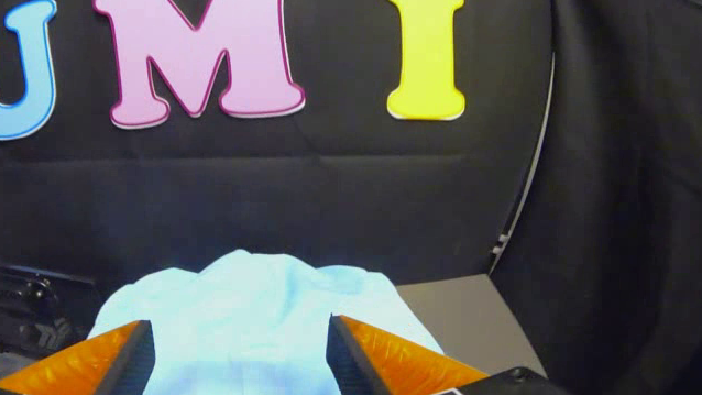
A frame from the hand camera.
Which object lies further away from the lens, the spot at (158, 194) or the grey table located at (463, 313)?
grey table located at (463, 313)
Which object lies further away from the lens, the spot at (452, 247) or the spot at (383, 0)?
spot at (452, 247)
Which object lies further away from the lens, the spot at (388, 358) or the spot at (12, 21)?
spot at (12, 21)
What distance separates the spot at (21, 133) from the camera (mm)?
477
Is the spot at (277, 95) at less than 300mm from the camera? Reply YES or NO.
NO
